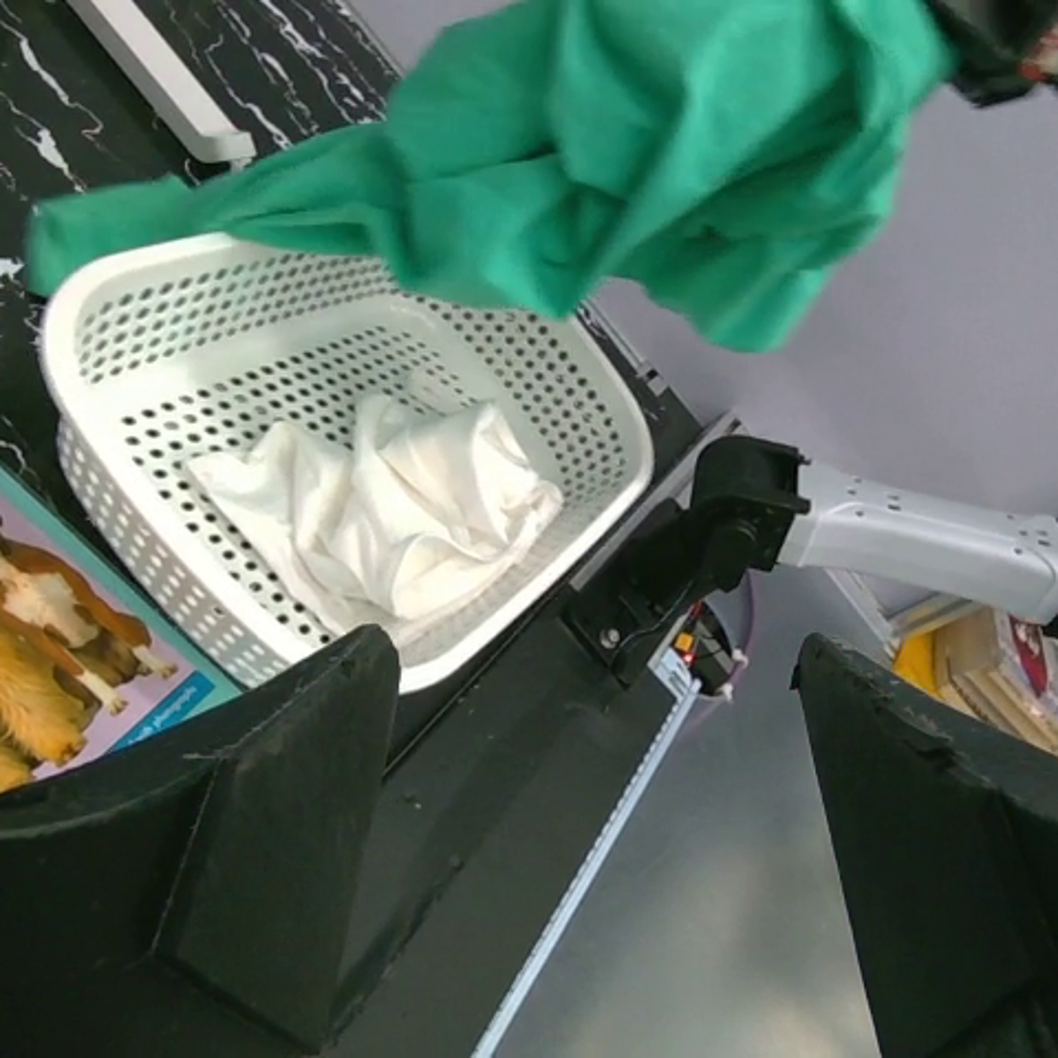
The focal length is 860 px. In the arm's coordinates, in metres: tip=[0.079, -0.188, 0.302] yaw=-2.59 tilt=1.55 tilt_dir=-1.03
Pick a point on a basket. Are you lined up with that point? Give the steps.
Basket: at (192, 342)
Going straight down, the gripper lands at: (99, 955)
Offset right in the image ≈ -0.065 m (measured in the arm's xy plane; from this camera angle, the point appears right of the landing spot)
Offset up in the image ≈ 0.298 m
Image right, in the arm's axes = (cos(yaw), sin(yaw)) = (cos(-2.59), sin(-2.59)) = (-0.852, -0.524)
Image up, in the arm's axes = (-sin(yaw), cos(yaw)) = (0.524, -0.852)
Move = offset right * image right + offset up * image up = -0.065 * (-0.852, -0.524) + 0.298 * (0.524, -0.852) = (0.212, -0.220) m
New position = tip + move = (0.079, -0.188) + (0.212, -0.220) = (0.291, -0.408) m
Length of the move = sqrt(0.212^2 + (-0.220)^2) = 0.306 m
Lined up (within 0.02 m)? 0.306 >= 0.02, so no
